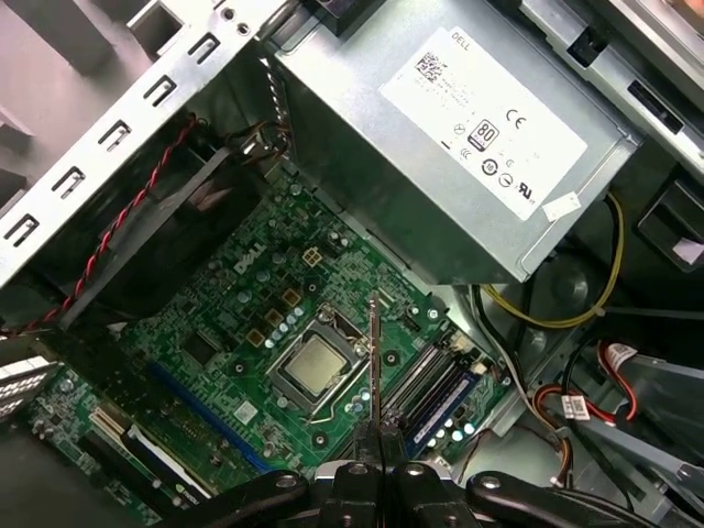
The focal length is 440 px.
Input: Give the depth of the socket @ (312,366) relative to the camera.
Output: 29.9 cm
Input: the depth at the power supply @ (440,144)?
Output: 17.3 cm
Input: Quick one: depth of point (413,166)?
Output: 17.2 cm
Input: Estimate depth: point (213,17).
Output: 15.4 cm
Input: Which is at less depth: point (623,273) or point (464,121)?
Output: point (464,121)
